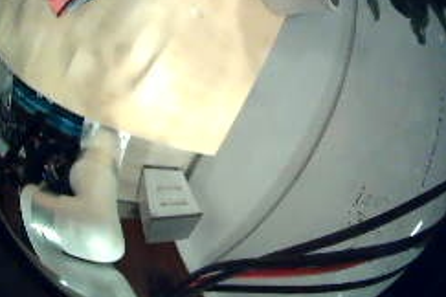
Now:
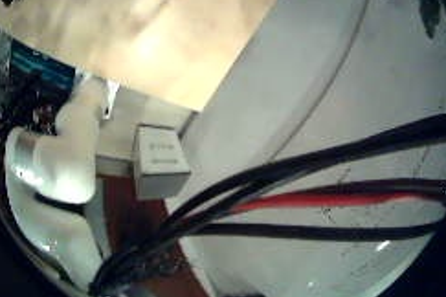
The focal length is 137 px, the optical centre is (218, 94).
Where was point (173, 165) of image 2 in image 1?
[183, 207]
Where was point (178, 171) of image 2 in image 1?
[189, 213]
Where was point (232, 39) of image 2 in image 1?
[239, 82]
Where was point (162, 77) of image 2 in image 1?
[174, 126]
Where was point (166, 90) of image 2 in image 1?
[178, 138]
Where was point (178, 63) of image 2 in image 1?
[190, 110]
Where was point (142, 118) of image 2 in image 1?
[146, 159]
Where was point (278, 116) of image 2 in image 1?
[287, 147]
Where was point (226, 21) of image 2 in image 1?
[233, 65]
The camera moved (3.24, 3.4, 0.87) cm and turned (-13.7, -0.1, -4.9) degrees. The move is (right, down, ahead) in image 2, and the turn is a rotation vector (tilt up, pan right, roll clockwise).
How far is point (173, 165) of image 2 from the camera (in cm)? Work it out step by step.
In image 1: (183, 207)
Lens distortion: too large to triangulate
Estimated depth ≈ 96.7 cm
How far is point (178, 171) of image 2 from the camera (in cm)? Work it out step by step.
In image 1: (189, 213)
Lens distortion: too large to triangulate
Estimated depth ≈ 94.8 cm
